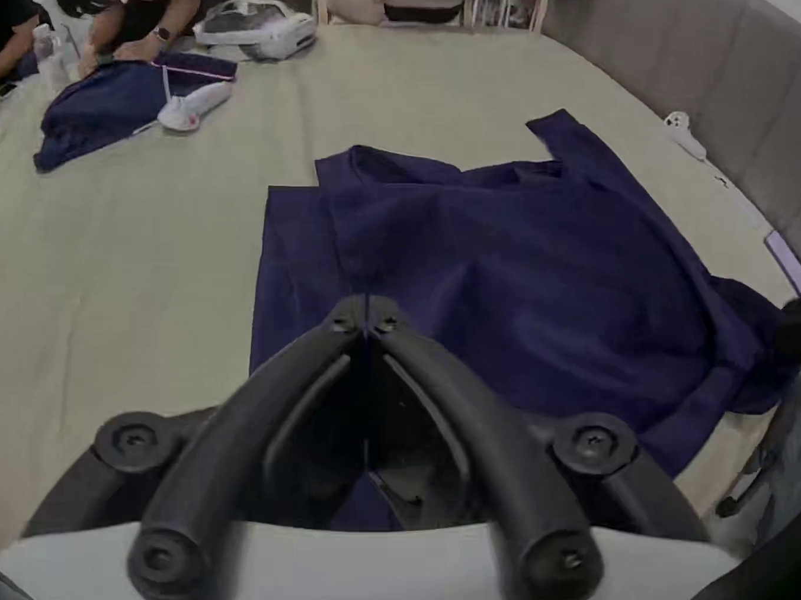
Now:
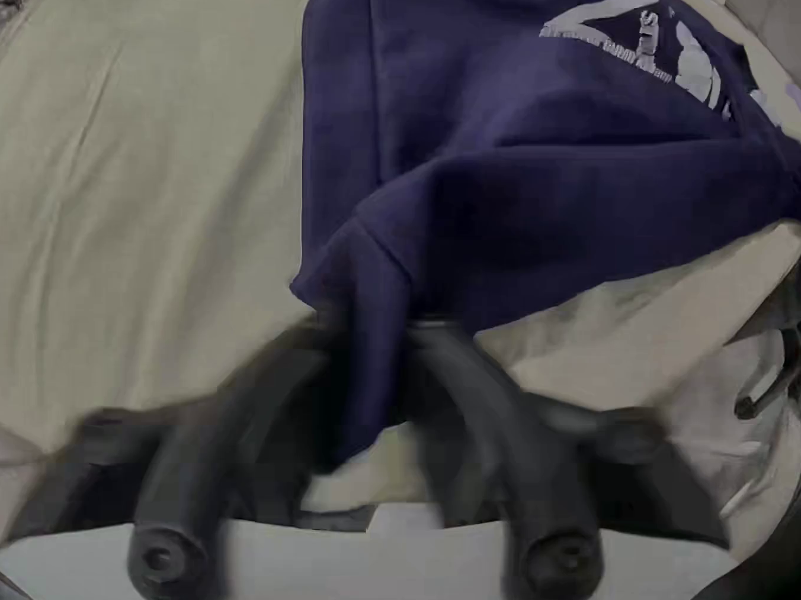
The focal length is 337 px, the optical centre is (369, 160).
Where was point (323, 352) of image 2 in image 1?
on the gripper
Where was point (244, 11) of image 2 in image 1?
[197, 324]
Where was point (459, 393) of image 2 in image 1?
on the gripper
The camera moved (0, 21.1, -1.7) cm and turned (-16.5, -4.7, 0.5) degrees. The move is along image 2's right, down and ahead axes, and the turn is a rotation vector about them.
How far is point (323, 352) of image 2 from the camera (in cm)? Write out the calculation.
Match in image 1: it moves with the camera, so can't triangulate
Depth: about 7.7 cm
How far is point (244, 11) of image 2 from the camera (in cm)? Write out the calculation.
Match in image 1: (197, 324)
Lens distortion: too large to triangulate
Depth: about 29.7 cm
